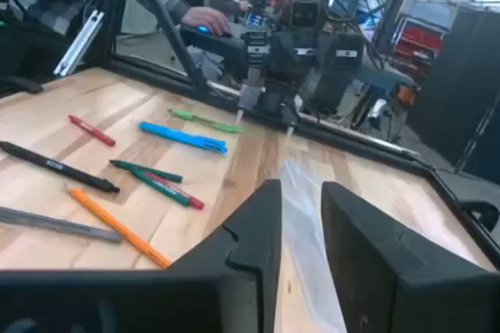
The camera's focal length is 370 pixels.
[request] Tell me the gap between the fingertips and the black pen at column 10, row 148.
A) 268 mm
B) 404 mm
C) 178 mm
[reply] B
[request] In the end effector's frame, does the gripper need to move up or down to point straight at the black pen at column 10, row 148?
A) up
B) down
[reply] B
